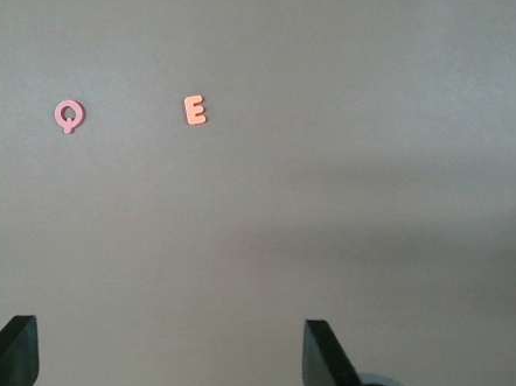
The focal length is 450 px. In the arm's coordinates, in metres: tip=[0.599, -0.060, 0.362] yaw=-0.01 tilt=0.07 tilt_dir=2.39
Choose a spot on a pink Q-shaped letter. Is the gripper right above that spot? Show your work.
Pink Q-shaped letter: pixel (68, 124)
Going straight down, the gripper lands at: (207, 210)
Error right in the picture ≈ -0.158 m
Error up in the picture ≈ 0.103 m
Picture right, in the arm's axes = (cos(yaw), sin(yaw)) = (cos(-0.01), sin(-0.01)) = (1.000, -0.010)
Picture up, in the arm's axes = (-sin(yaw), cos(yaw)) = (0.010, 1.000)
Move = error right * picture right + error up * picture up = -0.158 * (1.000, -0.010) + 0.103 * (0.010, 1.000) = (-0.157, 0.105) m
Goal = tip + move = (0.599, -0.060) + (-0.157, 0.105) = (0.442, 0.045) m
Length of the move = sqrt((-0.157)^2 + 0.105^2) = 0.189 m
Lined up (within 0.02 m)? 0.189 >= 0.02, so no
